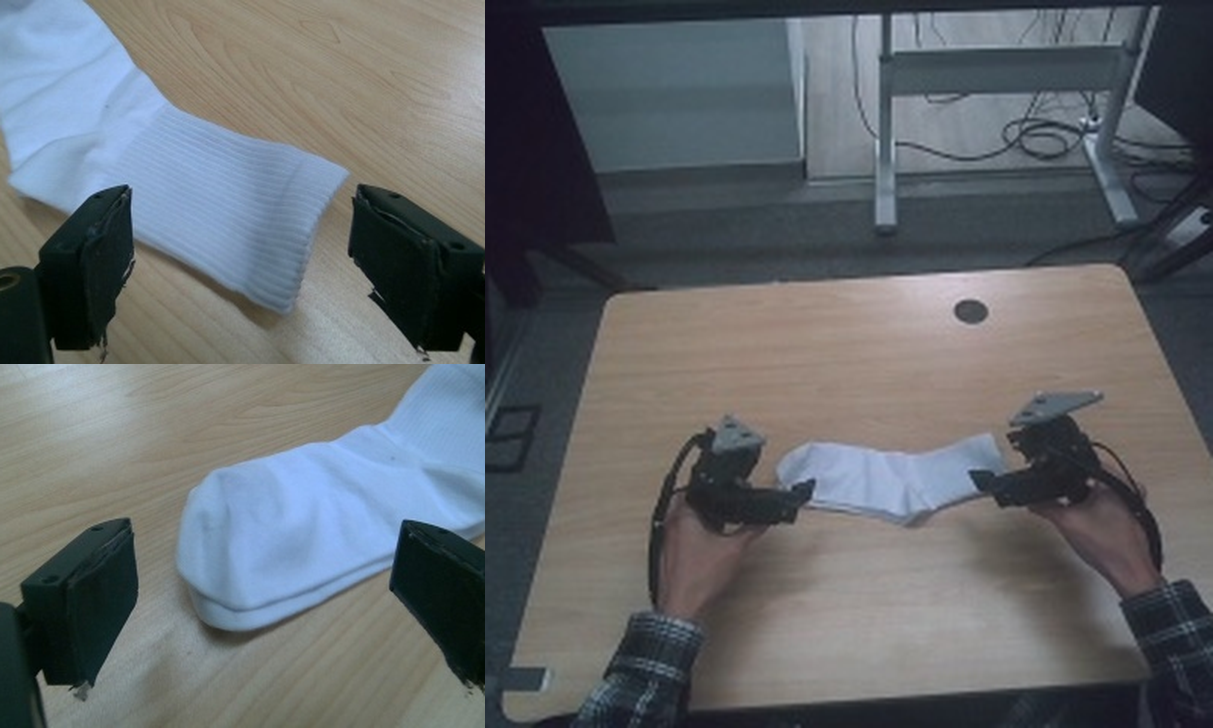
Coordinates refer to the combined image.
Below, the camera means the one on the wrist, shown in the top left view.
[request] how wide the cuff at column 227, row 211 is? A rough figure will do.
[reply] Around 7 cm
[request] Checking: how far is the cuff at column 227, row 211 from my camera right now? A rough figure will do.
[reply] Around 16 cm
